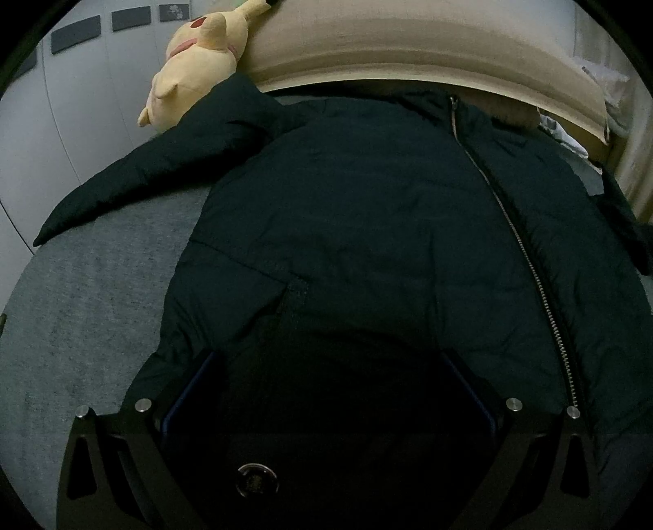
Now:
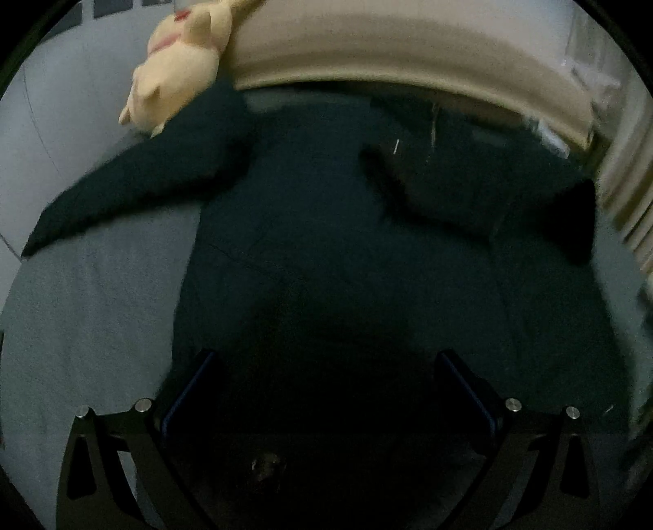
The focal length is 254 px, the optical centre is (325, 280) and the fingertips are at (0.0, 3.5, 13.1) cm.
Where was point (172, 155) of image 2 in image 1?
[184, 141]
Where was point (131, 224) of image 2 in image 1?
[137, 215]
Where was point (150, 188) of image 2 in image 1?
[160, 171]
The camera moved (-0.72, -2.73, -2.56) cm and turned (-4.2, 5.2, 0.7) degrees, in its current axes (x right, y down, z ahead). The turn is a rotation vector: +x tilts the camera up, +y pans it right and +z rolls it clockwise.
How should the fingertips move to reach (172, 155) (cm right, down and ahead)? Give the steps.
In image 1: (184, 141)
Lens distortion: too large to triangulate
Estimated depth ≈ 20.7 cm
Right of the camera ≈ -16.2 cm
Down from the camera ≈ -13.2 cm
From the fingertips = (right, down, depth) - fingertips = (-16.2, -13.2, 20.7) - (0.0, 3.5, 13.1) = (-16.2, -16.7, 7.6) cm
Between the fingers? no
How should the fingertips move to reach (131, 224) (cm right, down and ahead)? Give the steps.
In image 1: (137, 215)
Lens distortion: too large to triangulate
Estimated depth ≈ 20.0 cm
Right of the camera ≈ -20.1 cm
Down from the camera ≈ -5.7 cm
From the fingertips = (right, down, depth) - fingertips = (-20.1, -5.7, 20.0) - (0.0, 3.5, 13.1) = (-20.1, -9.2, 6.9) cm
Between the fingers? no
